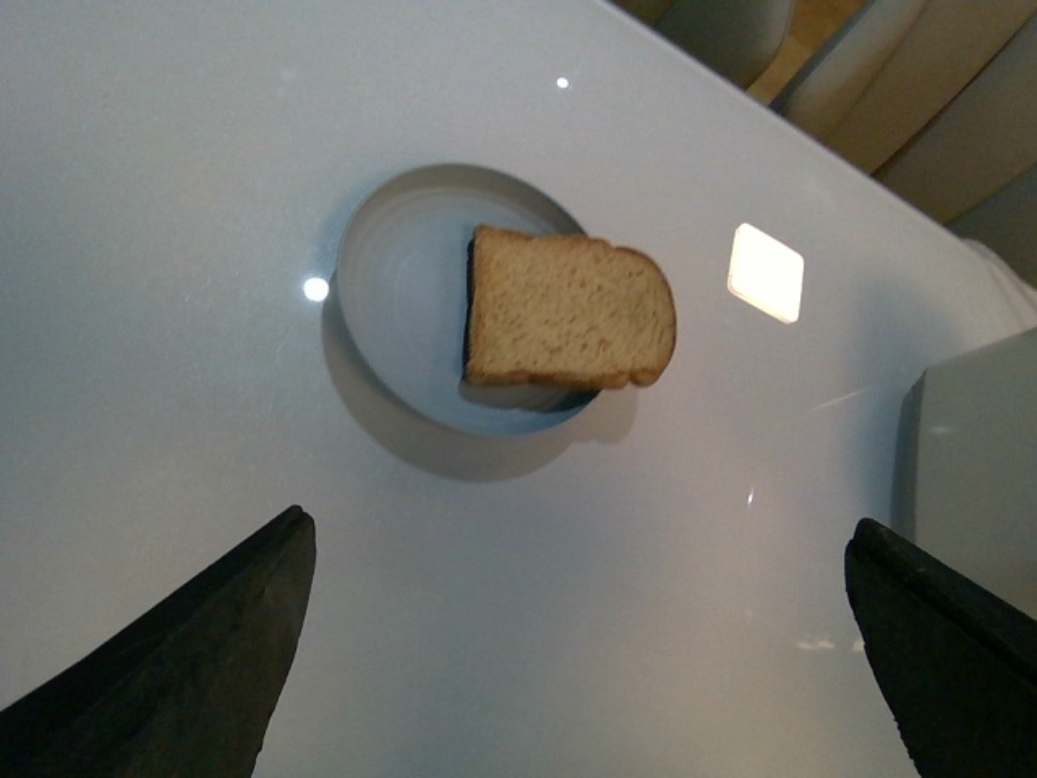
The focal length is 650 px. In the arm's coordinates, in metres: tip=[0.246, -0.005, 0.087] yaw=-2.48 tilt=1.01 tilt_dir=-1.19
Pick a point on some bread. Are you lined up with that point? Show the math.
Bread: pixel (571, 312)
Spot straight below the gripper: (300, 639)
Offset right in the picture ≈ 0.132 m
Offset up in the picture ≈ 0.202 m
Picture right, in the arm's axes = (cos(yaw), sin(yaw)) = (cos(-2.48), sin(-2.48)) = (-0.789, -0.614)
Picture up, in the arm's axes = (-sin(yaw), cos(yaw)) = (0.614, -0.789)
Move = offset right · picture right + offset up · picture up = 0.132 · (-0.789, -0.614) + 0.202 · (0.614, -0.789) = (0.020, -0.240) m
Goal = tip + move = (0.246, -0.005) + (0.020, -0.240) = (0.266, -0.245) m
Distance to move = √(0.020² + (-0.240)²) = 0.241 m
Lined up (within 0.02 m)? 0.241 ≥ 0.02, so no
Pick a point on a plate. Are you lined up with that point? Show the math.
Plate: pixel (401, 276)
Spot straight below the gripper: (300, 639)
Offset right in the picture ≈ 0.028 m
Offset up in the picture ≈ 0.219 m
Picture right, in the arm's axes = (cos(yaw), sin(yaw)) = (cos(-2.48), sin(-2.48)) = (-0.789, -0.614)
Picture up, in the arm's axes = (-sin(yaw), cos(yaw)) = (0.614, -0.789)
Move = offset right · picture right + offset up · picture up = 0.028 · (-0.789, -0.614) + 0.219 · (0.614, -0.789) = (0.112, -0.190) m
Goal = tip + move = (0.246, -0.005) + (0.112, -0.190) = (0.358, -0.195) m
Distance to move = √(0.112² + (-0.190)²) = 0.221 m
Lined up (within 0.02 m)? 0.221 ≥ 0.02, so no
